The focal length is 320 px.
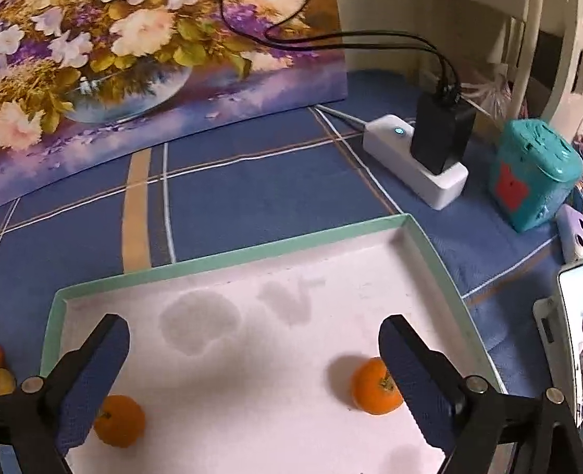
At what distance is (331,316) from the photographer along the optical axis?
22.2 cm

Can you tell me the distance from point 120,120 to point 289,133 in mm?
208

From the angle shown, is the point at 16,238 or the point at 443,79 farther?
the point at 16,238

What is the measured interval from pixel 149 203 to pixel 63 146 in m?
0.17

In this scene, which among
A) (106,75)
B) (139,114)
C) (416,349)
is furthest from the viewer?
(139,114)

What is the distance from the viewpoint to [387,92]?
43.0cm

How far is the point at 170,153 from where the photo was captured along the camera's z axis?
35.3 cm

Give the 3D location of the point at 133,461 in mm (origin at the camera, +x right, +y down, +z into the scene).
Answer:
(-99, 151, 154)

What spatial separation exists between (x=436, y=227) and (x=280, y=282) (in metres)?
0.15

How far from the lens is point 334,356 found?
0.20 meters

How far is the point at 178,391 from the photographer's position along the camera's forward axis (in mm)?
188

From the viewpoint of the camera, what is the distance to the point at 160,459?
0.16 m

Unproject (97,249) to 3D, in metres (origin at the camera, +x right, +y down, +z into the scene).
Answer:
(-0.181, 0.013, 0.261)

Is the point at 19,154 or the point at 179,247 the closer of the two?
the point at 179,247

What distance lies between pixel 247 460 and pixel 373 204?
23.3 cm

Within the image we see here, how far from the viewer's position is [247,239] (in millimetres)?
266

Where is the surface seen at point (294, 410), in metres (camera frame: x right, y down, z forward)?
(0.004, 0.109, 0.181)

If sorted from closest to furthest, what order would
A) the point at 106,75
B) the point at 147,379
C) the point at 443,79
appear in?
the point at 147,379, the point at 443,79, the point at 106,75

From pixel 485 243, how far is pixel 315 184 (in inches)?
6.82

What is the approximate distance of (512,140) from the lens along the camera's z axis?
234 millimetres

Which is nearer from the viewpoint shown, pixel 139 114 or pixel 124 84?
pixel 124 84

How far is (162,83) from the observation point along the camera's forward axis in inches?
12.69

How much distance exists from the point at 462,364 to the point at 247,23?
39.5 cm
